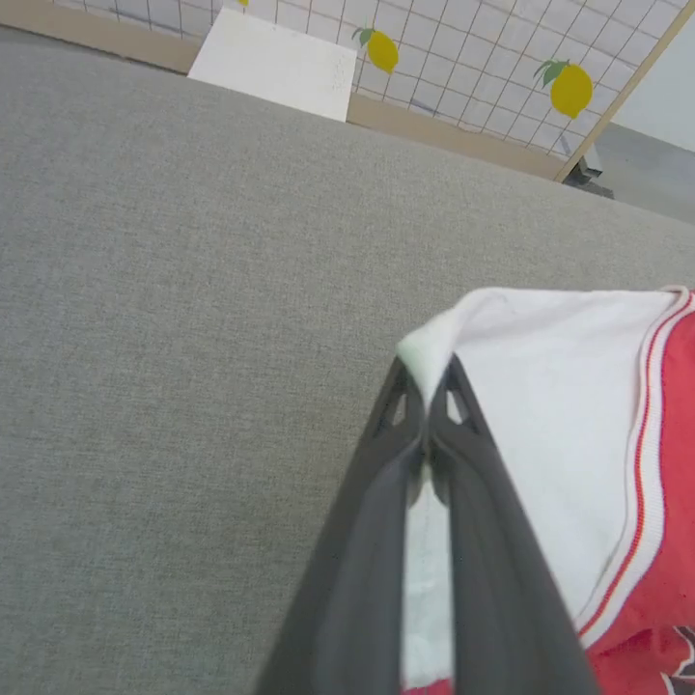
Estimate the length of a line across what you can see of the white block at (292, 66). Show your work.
Real span ≈ 22.0 cm
Edge pixels: (205, 41), (351, 83)
Span in the image = √((351 − 205)² + (83 − 41)²) = 152 px
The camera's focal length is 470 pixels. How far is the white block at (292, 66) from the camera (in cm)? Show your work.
Depth = focal length × real span / span in the image = 470 × 22.0 / 152 = 68.0 cm
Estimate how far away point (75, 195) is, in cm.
25.8
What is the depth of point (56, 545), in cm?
18.3
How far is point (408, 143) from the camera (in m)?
0.38
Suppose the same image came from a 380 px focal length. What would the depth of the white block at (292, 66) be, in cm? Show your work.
Depth = focal length × real span / span in the image = 380 × 22.0 / 152 = 55.0 cm
